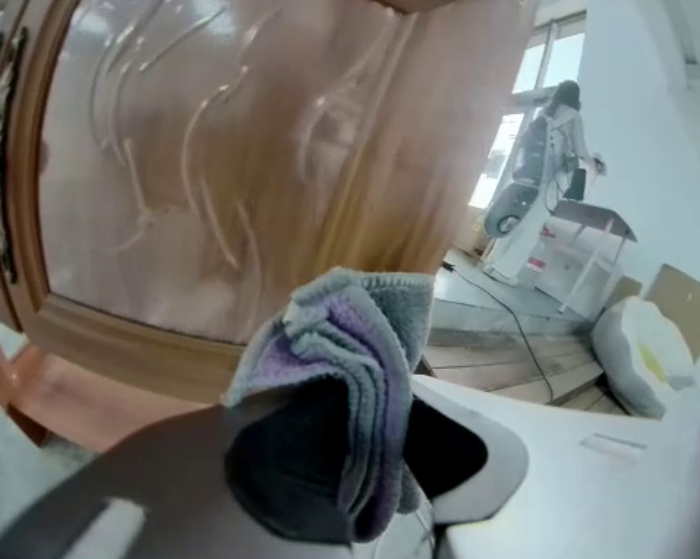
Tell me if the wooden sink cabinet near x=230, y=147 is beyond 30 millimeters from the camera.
Yes.
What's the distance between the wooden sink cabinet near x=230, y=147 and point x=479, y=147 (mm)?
110 millimeters.
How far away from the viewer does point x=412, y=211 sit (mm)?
94 millimeters.
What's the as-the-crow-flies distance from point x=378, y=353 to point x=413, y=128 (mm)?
94 millimeters.
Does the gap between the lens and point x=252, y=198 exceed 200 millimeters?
No.
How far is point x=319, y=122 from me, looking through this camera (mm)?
78 millimeters.
